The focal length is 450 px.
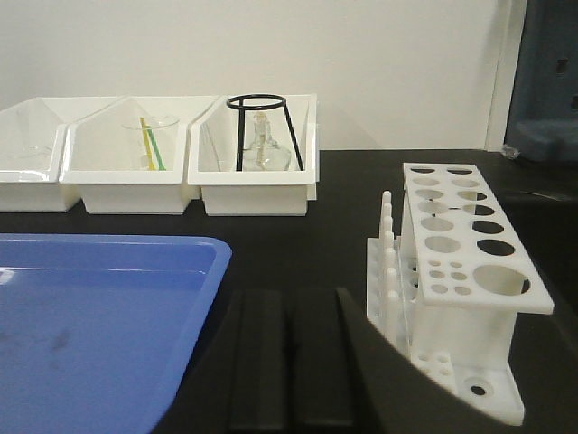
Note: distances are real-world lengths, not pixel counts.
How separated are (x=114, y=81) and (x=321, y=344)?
0.815 m

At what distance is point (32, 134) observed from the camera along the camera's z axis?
2.355 ft

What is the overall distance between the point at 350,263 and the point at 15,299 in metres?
0.327

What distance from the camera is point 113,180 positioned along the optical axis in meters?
0.549

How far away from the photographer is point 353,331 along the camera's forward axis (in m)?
0.091

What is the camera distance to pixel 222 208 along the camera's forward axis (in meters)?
0.571

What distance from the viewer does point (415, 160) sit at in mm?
748

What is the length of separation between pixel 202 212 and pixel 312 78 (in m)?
0.328

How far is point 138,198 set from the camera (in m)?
0.577

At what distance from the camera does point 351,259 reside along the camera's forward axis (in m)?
0.476

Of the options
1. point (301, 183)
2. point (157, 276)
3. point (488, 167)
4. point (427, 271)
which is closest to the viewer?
point (427, 271)

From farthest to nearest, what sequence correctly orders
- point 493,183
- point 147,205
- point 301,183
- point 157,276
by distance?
point 493,183
point 147,205
point 301,183
point 157,276

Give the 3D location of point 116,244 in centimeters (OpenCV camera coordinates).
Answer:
(-17.7, 4.1, 45.8)

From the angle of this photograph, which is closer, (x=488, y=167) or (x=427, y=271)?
(x=427, y=271)

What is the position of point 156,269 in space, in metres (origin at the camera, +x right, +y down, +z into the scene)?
(-0.135, 0.067, 0.457)

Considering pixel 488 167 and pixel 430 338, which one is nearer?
pixel 430 338

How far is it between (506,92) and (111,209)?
63.5 cm

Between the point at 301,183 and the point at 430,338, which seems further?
the point at 301,183

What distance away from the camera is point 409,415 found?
0.211 feet

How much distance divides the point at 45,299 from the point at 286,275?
0.230 metres

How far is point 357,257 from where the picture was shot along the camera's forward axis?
47.9cm

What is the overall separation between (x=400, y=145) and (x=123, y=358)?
603mm

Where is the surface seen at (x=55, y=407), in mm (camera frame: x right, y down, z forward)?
(-161, 140, 310)
